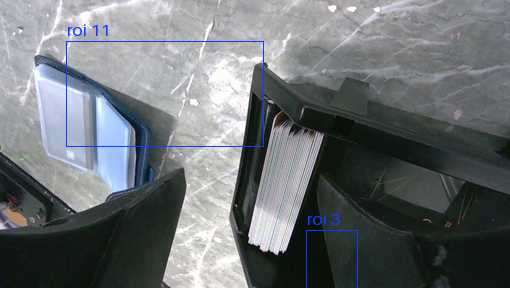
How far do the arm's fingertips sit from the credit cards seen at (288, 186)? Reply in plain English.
That's about 0.024 metres.
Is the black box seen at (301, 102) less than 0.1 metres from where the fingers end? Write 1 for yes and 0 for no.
1
